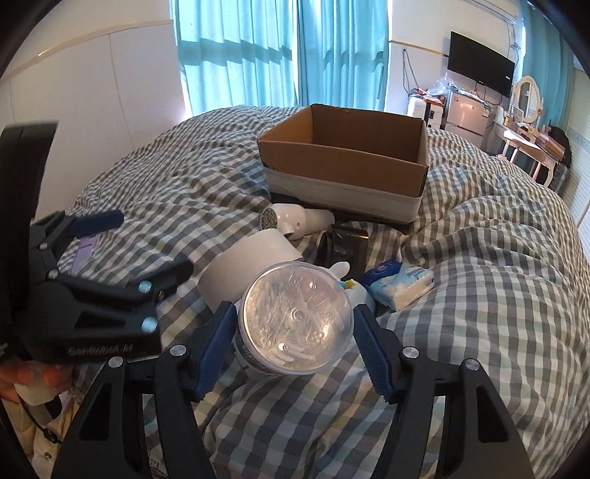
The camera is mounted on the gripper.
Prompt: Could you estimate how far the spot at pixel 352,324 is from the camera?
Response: Depth: 10.7 cm.

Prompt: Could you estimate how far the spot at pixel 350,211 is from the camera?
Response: Depth: 29.7 cm.

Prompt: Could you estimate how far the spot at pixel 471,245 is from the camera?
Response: Depth: 21.2 cm.

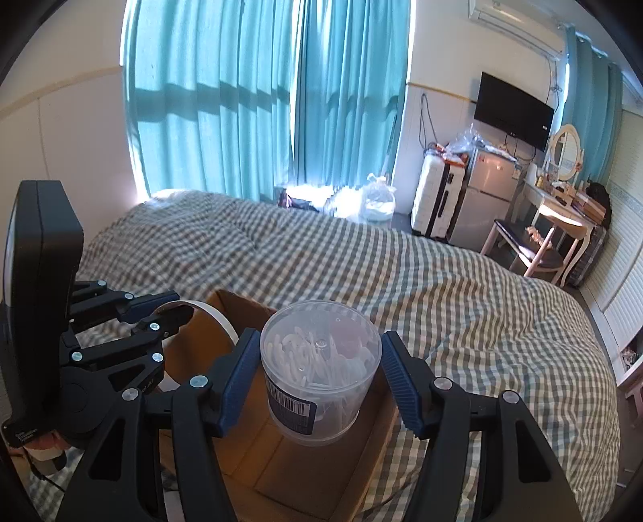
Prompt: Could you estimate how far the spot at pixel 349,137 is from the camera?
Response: Depth: 196.3 cm.

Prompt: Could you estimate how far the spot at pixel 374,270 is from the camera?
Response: Depth: 45.1 cm.

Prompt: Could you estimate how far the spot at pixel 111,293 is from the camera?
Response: Depth: 13.7 cm.

